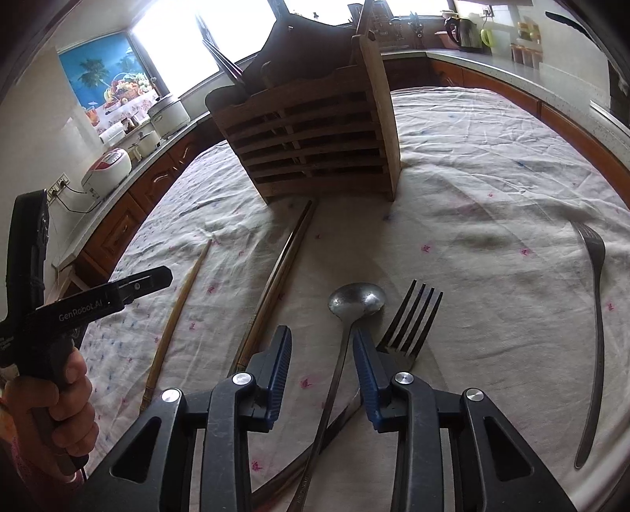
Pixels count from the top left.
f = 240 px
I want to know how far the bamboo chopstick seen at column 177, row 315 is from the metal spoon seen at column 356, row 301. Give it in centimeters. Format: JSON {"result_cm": 16.2}
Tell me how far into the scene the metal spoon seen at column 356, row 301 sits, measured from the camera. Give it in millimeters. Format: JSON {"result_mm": 144}
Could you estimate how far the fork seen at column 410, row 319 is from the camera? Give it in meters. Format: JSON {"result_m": 0.124}
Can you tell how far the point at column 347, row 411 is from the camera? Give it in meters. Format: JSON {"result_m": 0.108}
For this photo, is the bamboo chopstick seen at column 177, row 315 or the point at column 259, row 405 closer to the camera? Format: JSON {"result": "point at column 259, row 405"}
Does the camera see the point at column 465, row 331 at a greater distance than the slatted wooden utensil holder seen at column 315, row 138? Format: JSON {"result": false}
